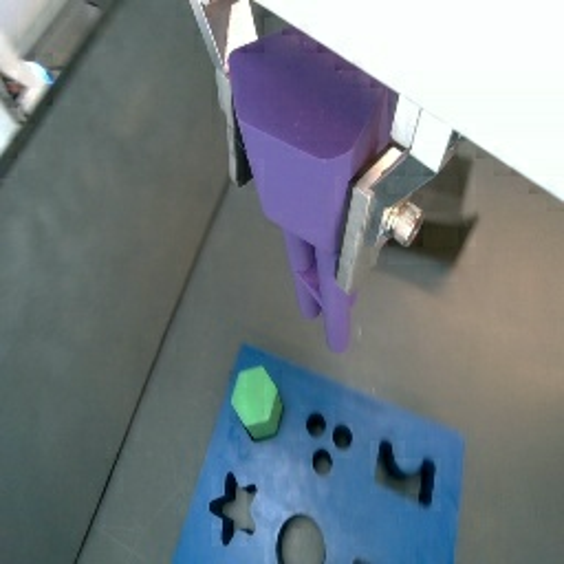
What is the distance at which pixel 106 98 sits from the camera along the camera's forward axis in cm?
41.6

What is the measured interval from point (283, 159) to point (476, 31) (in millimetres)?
65

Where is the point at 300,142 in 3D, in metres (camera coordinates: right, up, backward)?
(0.008, 0.034, -0.110)

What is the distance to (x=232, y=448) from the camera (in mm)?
339

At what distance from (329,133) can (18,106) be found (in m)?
0.562

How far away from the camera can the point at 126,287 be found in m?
0.416

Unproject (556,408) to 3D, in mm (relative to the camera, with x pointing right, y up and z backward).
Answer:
(299, -99, -363)

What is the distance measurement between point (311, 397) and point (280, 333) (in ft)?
0.316

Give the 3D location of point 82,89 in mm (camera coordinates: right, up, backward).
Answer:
(-226, 171, -400)

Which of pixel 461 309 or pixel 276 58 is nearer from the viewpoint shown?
pixel 276 58

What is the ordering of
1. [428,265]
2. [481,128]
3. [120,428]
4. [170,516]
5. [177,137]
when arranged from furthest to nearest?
1. [177,137]
2. [428,265]
3. [120,428]
4. [170,516]
5. [481,128]

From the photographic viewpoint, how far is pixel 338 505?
31.0cm

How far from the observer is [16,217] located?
1.157ft

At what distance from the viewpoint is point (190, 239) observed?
0.474m

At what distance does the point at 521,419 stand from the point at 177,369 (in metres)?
0.390

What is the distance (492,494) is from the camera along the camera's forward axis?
34.3 centimetres

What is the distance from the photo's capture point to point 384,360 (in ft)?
1.322

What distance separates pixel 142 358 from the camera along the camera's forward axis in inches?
16.60

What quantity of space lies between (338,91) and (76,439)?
38.9 cm

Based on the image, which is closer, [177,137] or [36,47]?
[177,137]

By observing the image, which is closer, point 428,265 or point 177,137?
point 428,265

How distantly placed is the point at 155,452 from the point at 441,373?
0.335m

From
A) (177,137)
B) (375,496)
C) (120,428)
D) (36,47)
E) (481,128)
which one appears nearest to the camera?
(481,128)
